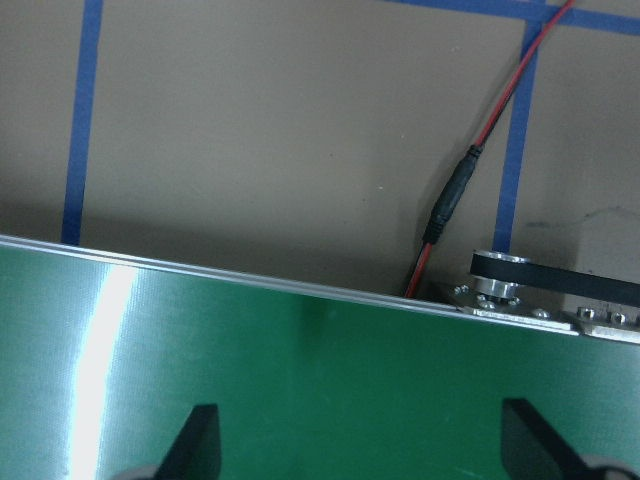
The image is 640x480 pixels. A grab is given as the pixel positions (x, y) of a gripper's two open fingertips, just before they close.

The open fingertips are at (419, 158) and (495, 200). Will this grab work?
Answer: Yes

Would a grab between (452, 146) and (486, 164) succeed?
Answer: Yes

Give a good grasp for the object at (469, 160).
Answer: [[424, 178], [476, 204]]

